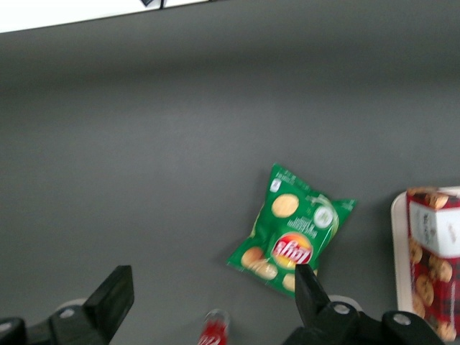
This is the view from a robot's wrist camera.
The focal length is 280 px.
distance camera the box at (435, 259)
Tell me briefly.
Looks like 434 mm.

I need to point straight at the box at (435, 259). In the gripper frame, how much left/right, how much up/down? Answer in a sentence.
It's 332 mm right and 122 mm down in the gripper's frame.

